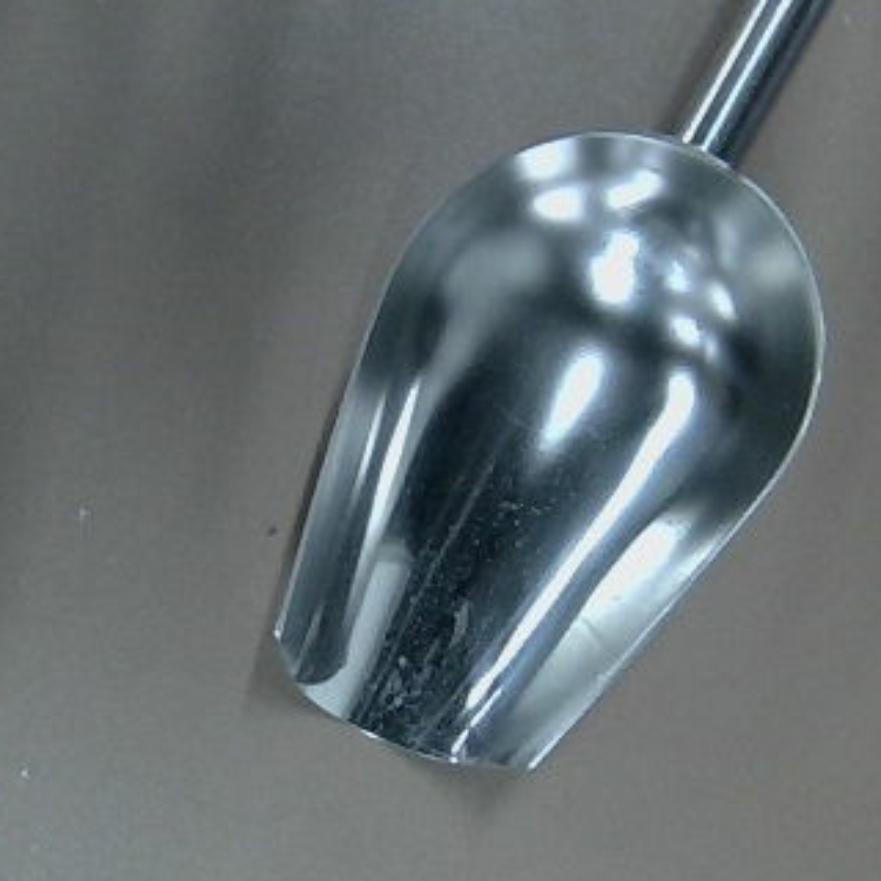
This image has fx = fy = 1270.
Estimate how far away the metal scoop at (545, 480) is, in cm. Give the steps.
Real span ≈ 16.8 cm
Endpoints: (432, 756), (721, 53)
Apparent span = √((721 - 432)² + (756 - 53)²) = 760 px
Distance = focal length · real span / apparent span = 1270 · 16.8 / 760 = 28.1 cm
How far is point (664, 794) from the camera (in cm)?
32.1
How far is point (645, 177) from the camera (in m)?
0.27
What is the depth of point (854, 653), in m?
0.32
